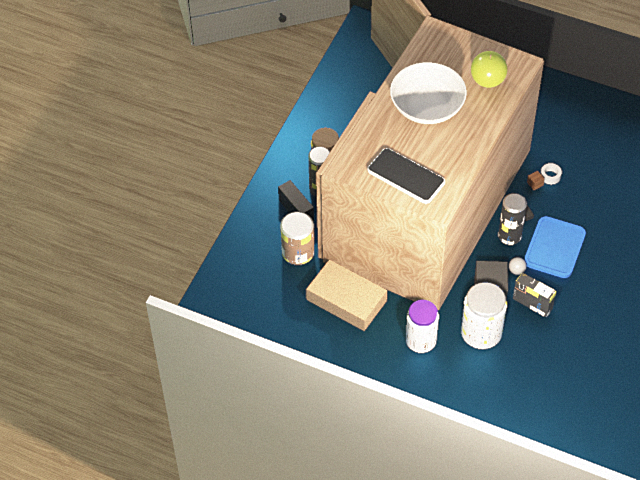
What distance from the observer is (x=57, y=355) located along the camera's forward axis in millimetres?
4543

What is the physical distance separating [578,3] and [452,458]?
7.906ft

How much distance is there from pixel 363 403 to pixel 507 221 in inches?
22.06

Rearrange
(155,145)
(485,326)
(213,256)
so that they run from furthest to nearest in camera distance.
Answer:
(155,145) > (213,256) > (485,326)

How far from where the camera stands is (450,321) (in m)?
3.50

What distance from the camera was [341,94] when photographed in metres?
3.87

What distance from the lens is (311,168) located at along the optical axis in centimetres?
361.2

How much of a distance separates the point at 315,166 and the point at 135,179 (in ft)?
4.66

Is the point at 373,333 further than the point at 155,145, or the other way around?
the point at 155,145

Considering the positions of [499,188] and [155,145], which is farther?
[155,145]

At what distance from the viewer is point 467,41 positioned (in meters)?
3.54

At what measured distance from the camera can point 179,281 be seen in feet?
15.36

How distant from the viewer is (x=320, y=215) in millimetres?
3456

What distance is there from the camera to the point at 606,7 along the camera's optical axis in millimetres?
5284

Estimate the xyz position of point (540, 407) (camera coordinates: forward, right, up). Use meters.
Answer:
(3.373, 0.472, -0.359)

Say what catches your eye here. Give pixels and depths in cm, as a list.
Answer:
- phone (406, 175): 331.6 cm

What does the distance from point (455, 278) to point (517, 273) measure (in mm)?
140

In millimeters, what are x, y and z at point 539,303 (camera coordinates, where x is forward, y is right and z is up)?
(3477, 484, -140)
